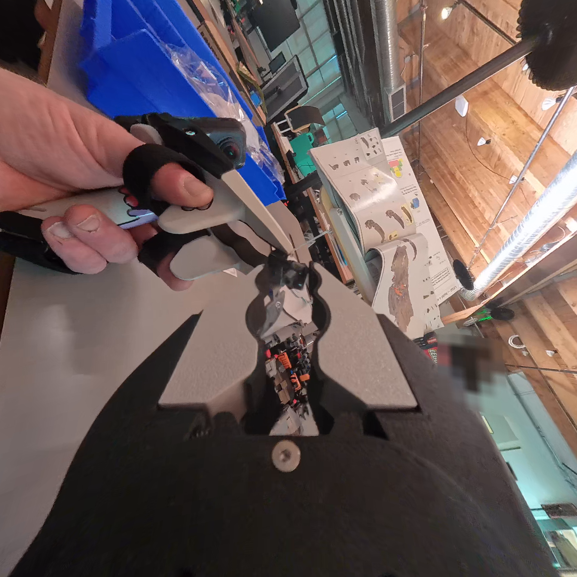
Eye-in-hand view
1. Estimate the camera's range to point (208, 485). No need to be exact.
The depth is 5 centimetres.
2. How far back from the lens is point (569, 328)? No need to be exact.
Estimated at 417 centimetres.
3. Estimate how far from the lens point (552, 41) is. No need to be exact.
Roughly 84 centimetres from the viewpoint.
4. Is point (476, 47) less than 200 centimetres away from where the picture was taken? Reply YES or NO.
NO.
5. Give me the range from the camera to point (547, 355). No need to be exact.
The depth is 478 centimetres.
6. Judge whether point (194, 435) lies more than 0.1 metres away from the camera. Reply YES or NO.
NO.
